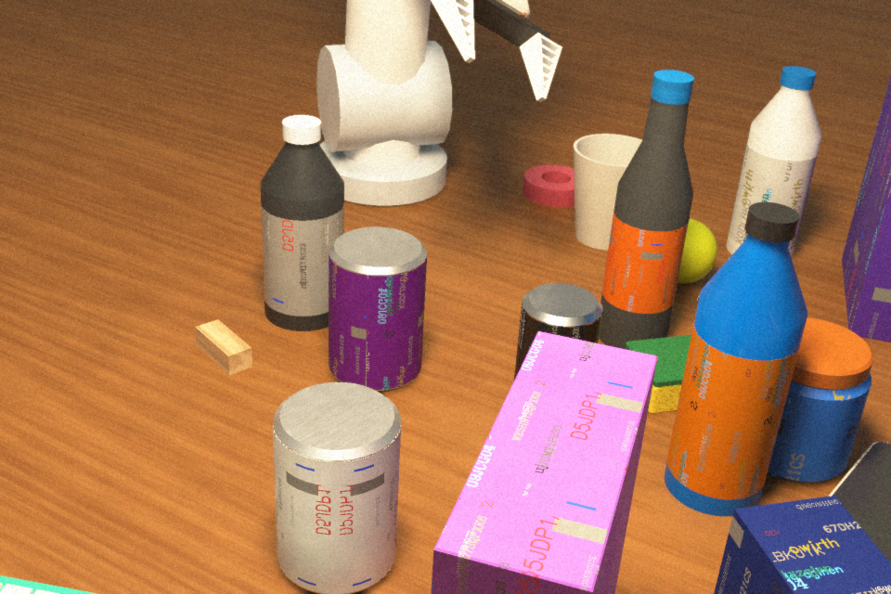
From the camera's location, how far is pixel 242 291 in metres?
0.956

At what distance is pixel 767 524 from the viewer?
617mm

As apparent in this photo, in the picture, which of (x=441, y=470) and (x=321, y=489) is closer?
(x=321, y=489)

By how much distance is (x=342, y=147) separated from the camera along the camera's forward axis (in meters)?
1.105

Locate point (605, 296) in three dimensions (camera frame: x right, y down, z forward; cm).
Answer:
(13.4, 0.0, 89.7)

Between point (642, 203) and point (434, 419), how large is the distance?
0.232 m

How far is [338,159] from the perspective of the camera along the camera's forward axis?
44.79 inches

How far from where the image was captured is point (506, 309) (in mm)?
954

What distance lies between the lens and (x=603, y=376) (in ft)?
1.677

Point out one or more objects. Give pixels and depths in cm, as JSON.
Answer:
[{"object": "bottle", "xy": [650, 221], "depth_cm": 84.0}, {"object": "can", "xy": [336, 486], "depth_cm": 60.1}]

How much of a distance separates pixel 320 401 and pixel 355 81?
517 millimetres

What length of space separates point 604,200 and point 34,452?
0.559 m

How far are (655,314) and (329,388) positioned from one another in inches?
13.48

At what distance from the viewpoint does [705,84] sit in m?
1.530

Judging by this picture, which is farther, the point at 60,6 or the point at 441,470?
the point at 60,6

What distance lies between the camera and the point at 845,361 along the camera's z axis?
0.728 m

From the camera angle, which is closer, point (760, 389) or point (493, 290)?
point (760, 389)

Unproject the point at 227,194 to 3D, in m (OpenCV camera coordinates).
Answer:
(-0.229, -0.108, 1.130)
